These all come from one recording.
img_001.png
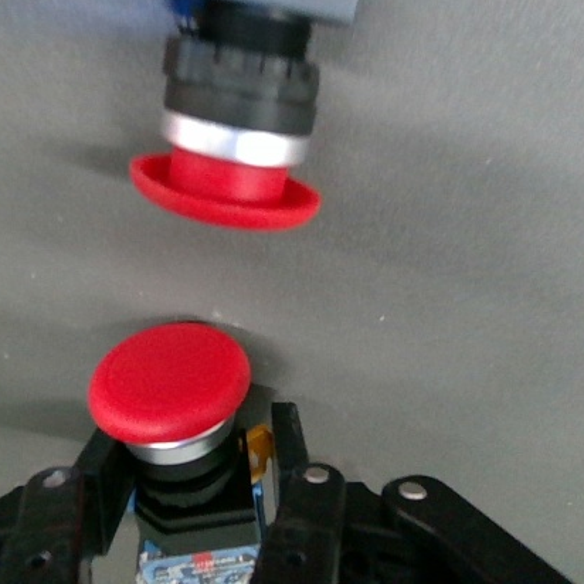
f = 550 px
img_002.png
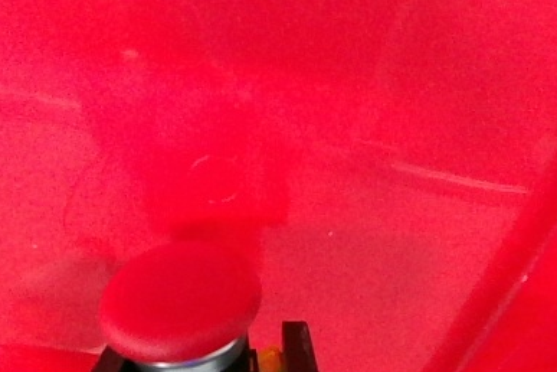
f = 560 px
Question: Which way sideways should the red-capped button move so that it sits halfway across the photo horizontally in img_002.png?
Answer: right

